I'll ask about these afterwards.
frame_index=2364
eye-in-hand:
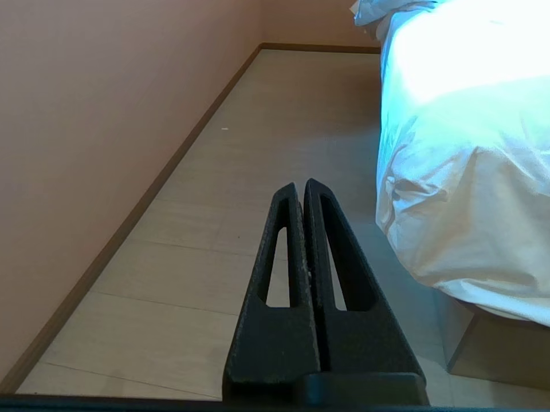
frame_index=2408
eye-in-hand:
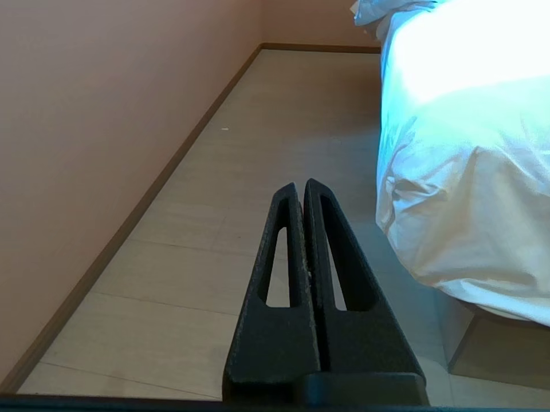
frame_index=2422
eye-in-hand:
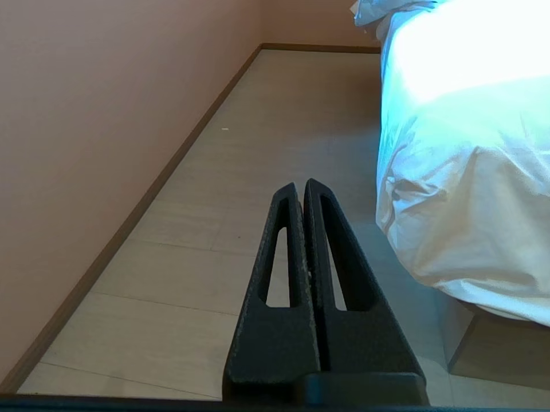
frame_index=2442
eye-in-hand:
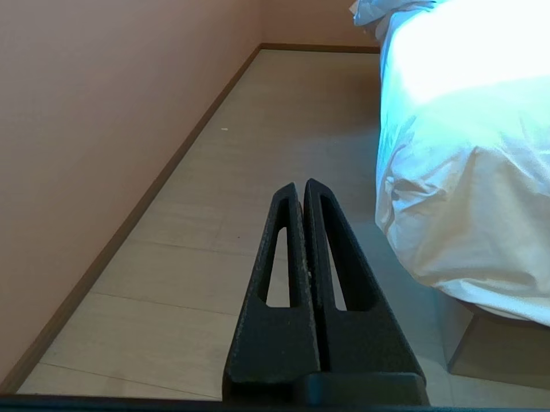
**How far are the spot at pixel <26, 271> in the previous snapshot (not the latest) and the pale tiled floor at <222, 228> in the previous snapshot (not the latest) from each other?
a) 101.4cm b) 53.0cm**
b)

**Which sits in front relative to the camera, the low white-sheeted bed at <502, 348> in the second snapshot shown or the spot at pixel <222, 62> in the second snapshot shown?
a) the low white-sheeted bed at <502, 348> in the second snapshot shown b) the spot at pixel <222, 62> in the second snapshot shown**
a)

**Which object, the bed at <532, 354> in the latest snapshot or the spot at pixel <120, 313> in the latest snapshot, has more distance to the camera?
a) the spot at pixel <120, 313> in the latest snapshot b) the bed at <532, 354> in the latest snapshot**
a)

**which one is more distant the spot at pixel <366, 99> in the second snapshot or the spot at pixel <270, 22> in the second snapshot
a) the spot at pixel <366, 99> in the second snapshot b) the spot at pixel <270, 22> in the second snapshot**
b)

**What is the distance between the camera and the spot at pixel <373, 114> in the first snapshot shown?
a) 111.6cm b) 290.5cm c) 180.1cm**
c)

